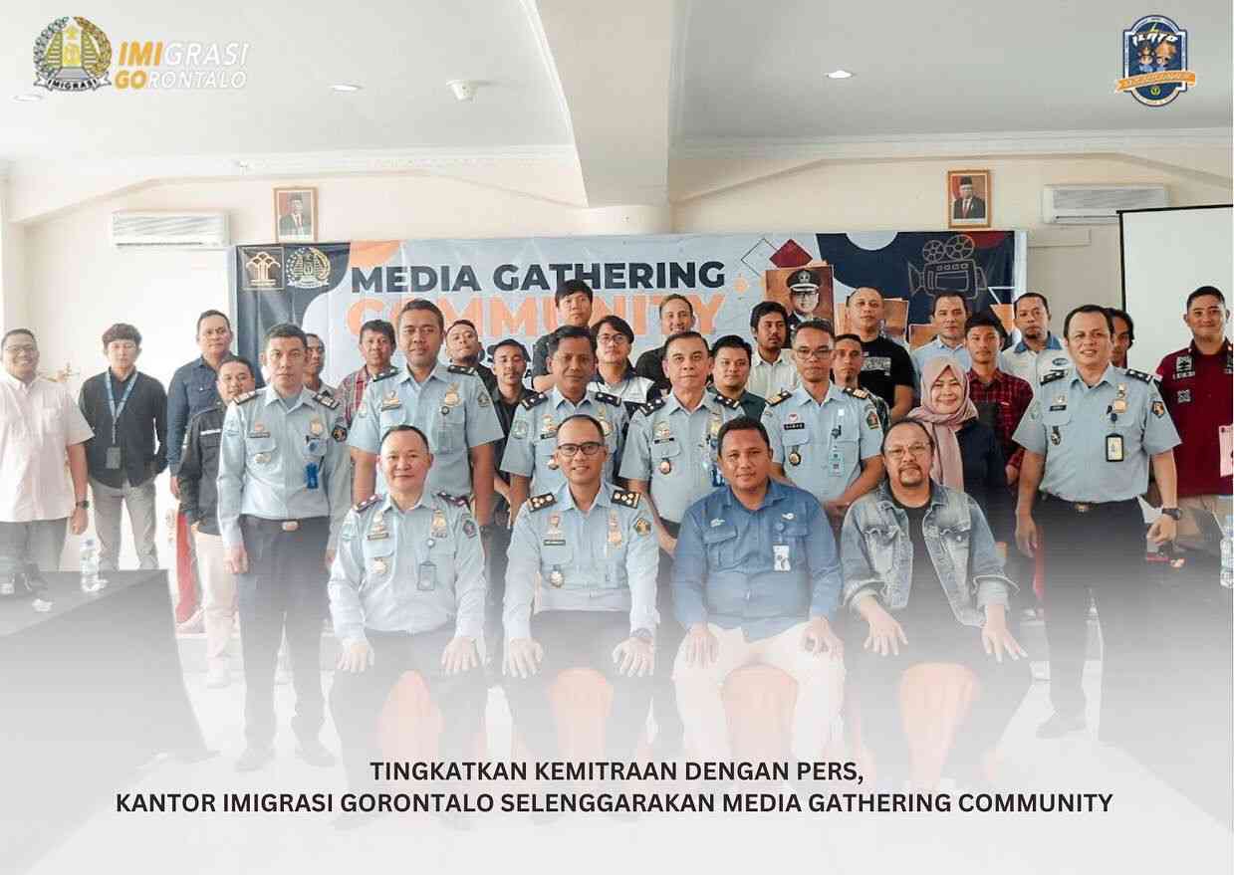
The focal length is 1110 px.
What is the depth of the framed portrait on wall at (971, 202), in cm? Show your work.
Opposite edges: (968, 170), (968, 228)
Real size ~ 27.1 cm
Size in the image = 228 - 170 = 58 px
Depth = focal length * real size / size in the image = 1110 * 27.1 / 58 = 518.6 cm
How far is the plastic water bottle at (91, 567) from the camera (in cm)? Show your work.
Opposite edges: (83, 534), (96, 592)
Real size ~ 17.4 cm
Size in the image = sqrt((96 - 83)**2 + (592 - 534)**2) = 59 px
Depth = focal length * real size / size in the image = 1110 * 17.4 / 59 = 327.4 cm
